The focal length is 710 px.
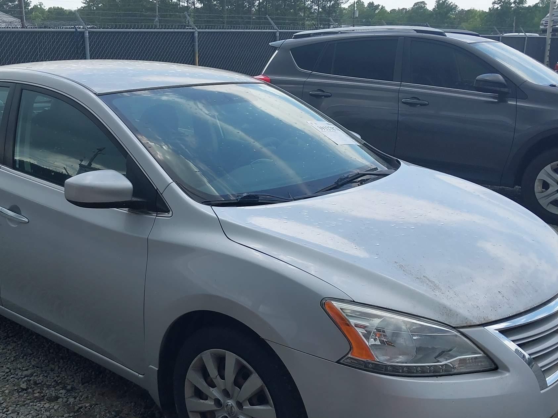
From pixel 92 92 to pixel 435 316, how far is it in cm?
203

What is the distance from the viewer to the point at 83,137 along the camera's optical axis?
3.42 meters

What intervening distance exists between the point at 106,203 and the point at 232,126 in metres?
0.91

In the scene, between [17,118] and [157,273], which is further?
[17,118]

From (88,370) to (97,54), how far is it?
981 cm

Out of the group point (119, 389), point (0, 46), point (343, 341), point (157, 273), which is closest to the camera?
point (343, 341)

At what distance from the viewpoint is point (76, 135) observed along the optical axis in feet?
11.3

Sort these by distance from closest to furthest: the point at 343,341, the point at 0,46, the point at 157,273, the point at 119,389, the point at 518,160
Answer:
1. the point at 343,341
2. the point at 157,273
3. the point at 119,389
4. the point at 518,160
5. the point at 0,46

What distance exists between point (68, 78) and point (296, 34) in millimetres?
5771

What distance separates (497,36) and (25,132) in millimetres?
16801

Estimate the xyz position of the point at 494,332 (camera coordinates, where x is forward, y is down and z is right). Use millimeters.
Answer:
(2497, 431, 747)

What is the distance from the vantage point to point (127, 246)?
10.1 feet

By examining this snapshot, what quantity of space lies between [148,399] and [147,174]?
123cm

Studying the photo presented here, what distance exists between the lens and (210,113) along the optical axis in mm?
3626

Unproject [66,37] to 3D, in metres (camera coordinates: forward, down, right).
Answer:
(12.03, -2.94, -3.66)

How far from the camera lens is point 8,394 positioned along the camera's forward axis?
359 centimetres

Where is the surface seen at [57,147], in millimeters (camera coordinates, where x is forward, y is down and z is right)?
(3541, -312, -1129)

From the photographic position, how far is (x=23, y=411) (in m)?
3.42

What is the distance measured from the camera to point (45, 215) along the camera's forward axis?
11.2 feet

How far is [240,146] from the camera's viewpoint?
11.4 ft

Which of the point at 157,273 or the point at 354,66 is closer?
the point at 157,273

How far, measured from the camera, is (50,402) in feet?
11.5

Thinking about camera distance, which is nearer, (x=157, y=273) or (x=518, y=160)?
(x=157, y=273)
